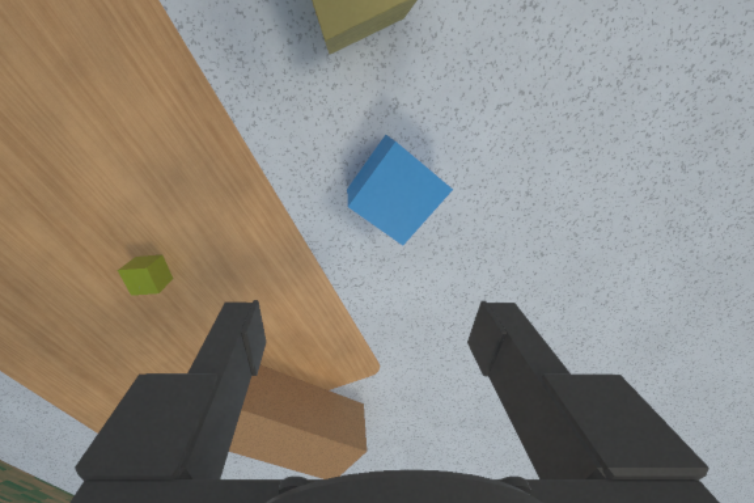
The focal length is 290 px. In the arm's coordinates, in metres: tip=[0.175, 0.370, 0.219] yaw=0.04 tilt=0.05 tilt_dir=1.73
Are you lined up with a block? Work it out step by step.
Block: at (395, 191)
Going straight down, the gripper lands at: (353, 196)
Offset right in the picture ≈ 0.026 m
Offset up in the picture ≈ 0.017 m
Picture right, in the arm's axes = (cos(yaw), sin(yaw)) = (cos(0.04), sin(0.04)) = (0.999, 0.040)
Picture up, in the arm's axes = (-sin(yaw), cos(yaw)) = (-0.040, 0.999)
Move = offset right × picture right + offset up × picture up = 0.026 × (0.999, 0.040) + 0.017 × (-0.040, 0.999) = (0.025, 0.018) m
New position = tip + move = (0.175, 0.370) + (0.025, 0.018) = (0.200, 0.388) m
Distance to move = √(0.025² + 0.018²) = 0.031 m
Lined up (within 0.02 m)? 0.031 ≥ 0.02, so no
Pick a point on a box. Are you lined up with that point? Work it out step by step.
Box: at (299, 426)
Going straight down, the gripper lands at: (353, 196)
Offset right in the picture ≈ -0.055 m
Offset up in the picture ≈ -0.228 m
Picture right, in the arm's axes = (cos(yaw), sin(yaw)) = (cos(0.04), sin(0.04)) = (0.999, 0.040)
Picture up, in the arm's axes = (-sin(yaw), cos(yaw)) = (-0.040, 0.999)
Move = offset right × picture right + offset up × picture up = -0.055 × (0.999, 0.040) + (-0.228) × (-0.040, 0.999) = (-0.046, -0.230) m
New position = tip + move = (0.175, 0.370) + (-0.046, -0.230) = (0.129, 0.140) m
Distance to move = √((-0.046)² + (-0.230)²) = 0.235 m
Lined up (within 0.02 m)? 0.235 ≥ 0.02, so no
